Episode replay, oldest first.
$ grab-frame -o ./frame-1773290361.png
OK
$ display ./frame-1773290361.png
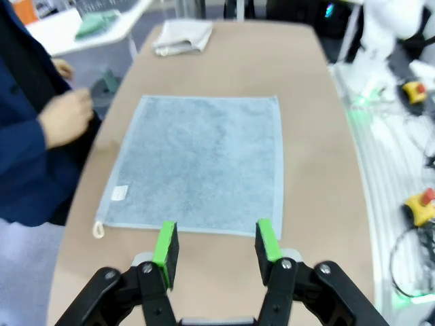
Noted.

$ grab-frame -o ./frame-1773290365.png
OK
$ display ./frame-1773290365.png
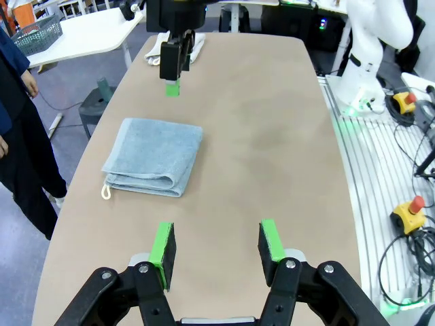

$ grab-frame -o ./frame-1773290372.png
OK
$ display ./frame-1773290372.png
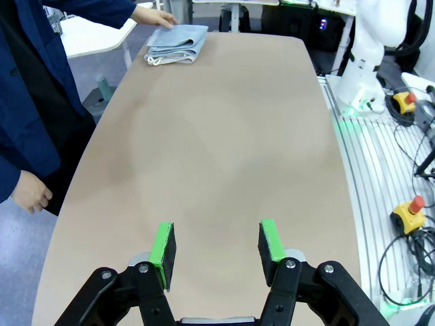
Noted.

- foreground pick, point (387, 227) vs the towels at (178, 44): point (387, 227)
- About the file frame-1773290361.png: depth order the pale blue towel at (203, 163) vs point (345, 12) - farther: point (345, 12)
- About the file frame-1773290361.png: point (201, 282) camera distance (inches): 14.6
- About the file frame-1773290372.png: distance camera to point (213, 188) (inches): 18.6
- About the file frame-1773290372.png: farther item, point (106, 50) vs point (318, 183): point (106, 50)
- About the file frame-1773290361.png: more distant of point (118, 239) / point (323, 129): point (323, 129)
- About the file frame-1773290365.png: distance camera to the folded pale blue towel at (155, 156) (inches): 20.1
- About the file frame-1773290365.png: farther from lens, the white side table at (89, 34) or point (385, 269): white side table at (89, 34)
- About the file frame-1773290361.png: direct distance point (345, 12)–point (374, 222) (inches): 84.6
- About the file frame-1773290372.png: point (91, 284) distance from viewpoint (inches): 3.3
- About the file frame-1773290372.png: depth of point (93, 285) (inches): 3.3
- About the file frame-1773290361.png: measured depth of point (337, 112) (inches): 21.6
